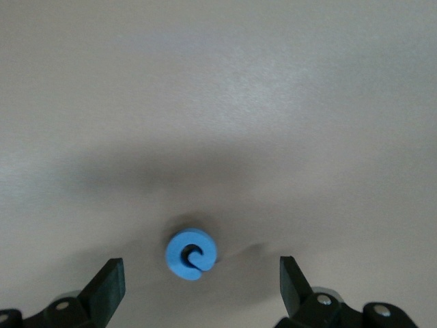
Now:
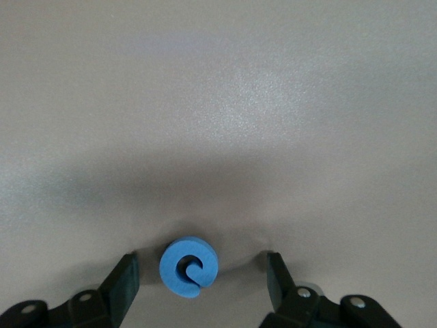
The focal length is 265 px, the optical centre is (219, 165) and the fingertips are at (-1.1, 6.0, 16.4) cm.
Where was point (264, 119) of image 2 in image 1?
[261, 109]
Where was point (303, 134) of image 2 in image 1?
[300, 122]
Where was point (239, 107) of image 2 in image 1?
[237, 99]
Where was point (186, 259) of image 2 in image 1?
[188, 247]
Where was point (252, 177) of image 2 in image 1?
[250, 166]
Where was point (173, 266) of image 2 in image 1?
[177, 253]
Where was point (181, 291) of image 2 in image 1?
[184, 274]
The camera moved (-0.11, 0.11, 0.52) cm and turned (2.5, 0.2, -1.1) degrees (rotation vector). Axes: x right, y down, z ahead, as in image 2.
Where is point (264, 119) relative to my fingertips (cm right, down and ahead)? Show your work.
Same point in image 1: (261, 109)
Lens distortion: small
Corrected for the turn = (261, 109) rotated by (-2.5, -0.2, 1.1) degrees = (261, 122)
Shift in x = 261 − 264 = -3 px, too small to triangulate
Depth ≈ 14.6 cm
Right of the camera = (x − centre x) × depth ÷ focal length = (264 − 219) × 14.6 ÷ 265 = 2.5 cm
Down from the camera = (y − centre y) × depth ÷ focal length = (119 − 165) × 14.6 ÷ 265 = -2.5 cm
From the fingertips = (right, down, depth) − fingertips = (2.5, -2.5, 14.6) − (-1.1, 6.0, 16.4) = (3.6, -8.5, -1.8) cm
Between the fingers? no
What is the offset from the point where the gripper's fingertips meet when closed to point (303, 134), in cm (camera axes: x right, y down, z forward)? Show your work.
Same point in image 1: (300, 122)
Lens distortion: small
Corrected for the turn = (300, 122) rotated by (-2.5, -0.2, 1.1) degrees = (299, 135)
Shift in x = 299 − 303 = -4 px, too small to triangulate
Depth ≈ 14.7 cm
Right of the camera = (x − centre x) × depth ÷ focal length = (303 − 219) × 14.7 ÷ 265 = 4.7 cm
Down from the camera = (y − centre y) × depth ÷ focal length = (134 − 165) × 14.7 ÷ 265 = -1.7 cm
From the fingertips = (right, down, depth) − fingertips = (4.7, -1.7, 14.7) − (-1.1, 6.0, 16.4) = (5.8, -7.7, -1.7) cm
Between the fingers? no
